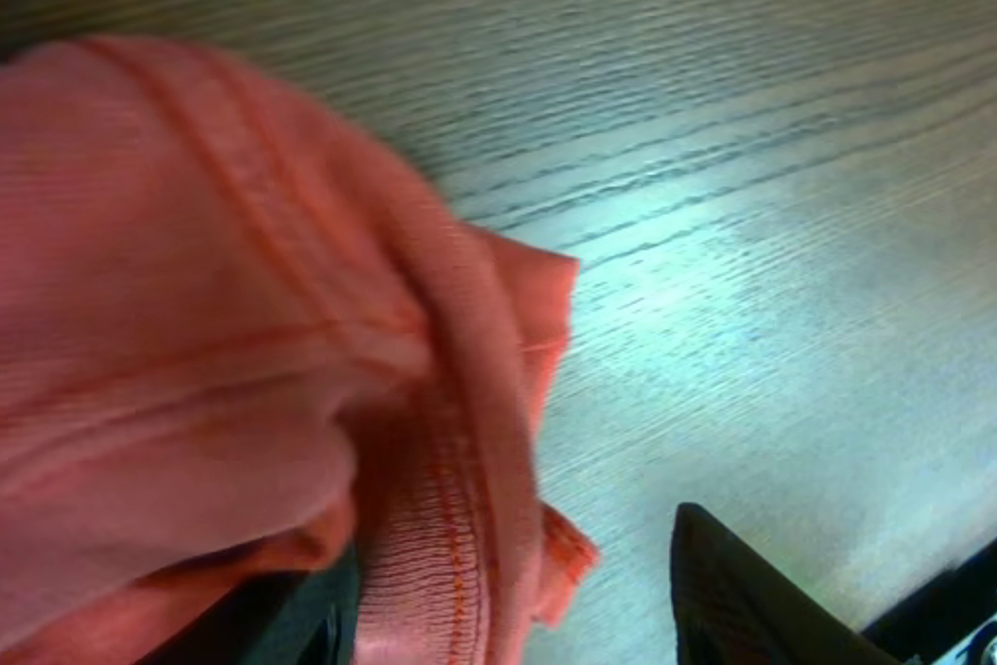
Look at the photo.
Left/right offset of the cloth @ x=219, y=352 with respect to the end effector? 1.3 inches left, more or less.
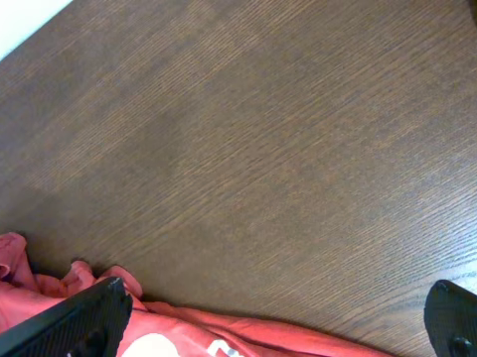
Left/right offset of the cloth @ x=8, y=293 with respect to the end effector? 9.5 inches left, more or less.
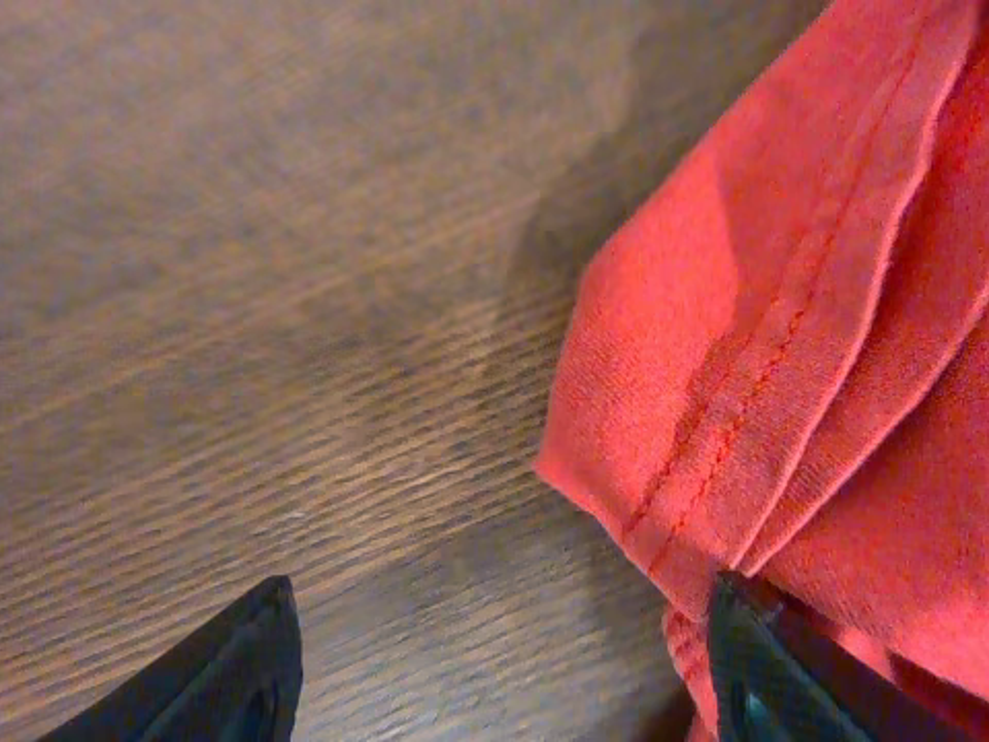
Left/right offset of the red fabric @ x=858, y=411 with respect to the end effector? 2.1 inches right, more or less.
